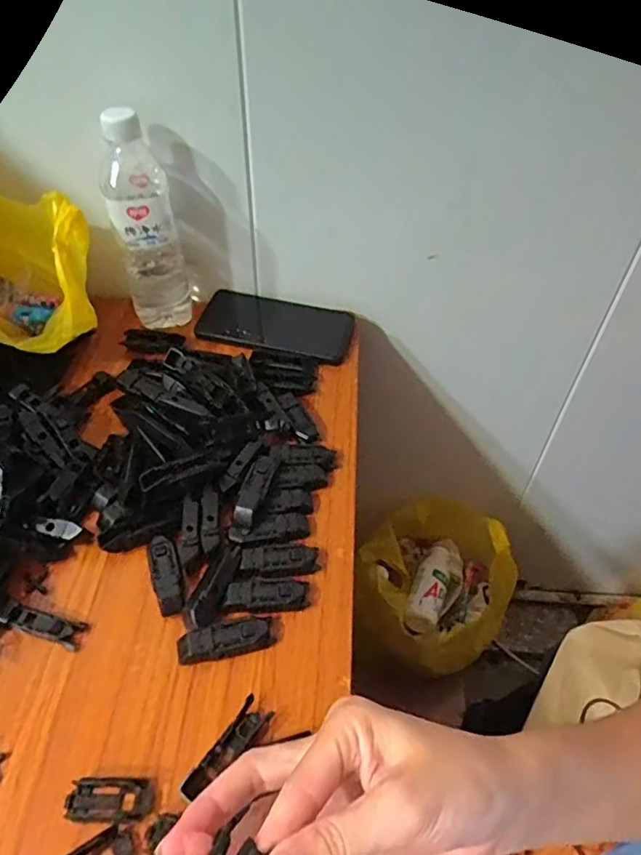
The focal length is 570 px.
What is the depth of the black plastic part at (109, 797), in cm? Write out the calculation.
Edge pixels: (64, 801), (154, 800)
True span ≈ 5.3 cm
Apparent span = √((154 - 64)² + (801 - 800)²) = 90 px
Depth = focal length · true span / apparent span = 570 · 5.3 / 90 = 33.6 cm
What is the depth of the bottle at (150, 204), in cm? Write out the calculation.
Edge pixels: (117, 107), (166, 329)
True span ≈ 22.5 cm
Apparent span = √((166 - 117)² + (329 - 107)²) = 227 px
Depth = focal length · true span / apparent span = 570 · 22.5 / 227 = 56.5 cm
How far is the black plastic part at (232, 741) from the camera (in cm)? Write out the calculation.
Edge pixels: (260, 711), (191, 801)
True span ≈ 7.1 cm
Apparent span = √((260 - 191)² + (801 - 711)²) = 113 px
Depth = focal length · true span / apparent span = 570 · 7.1 / 113 = 35.8 cm
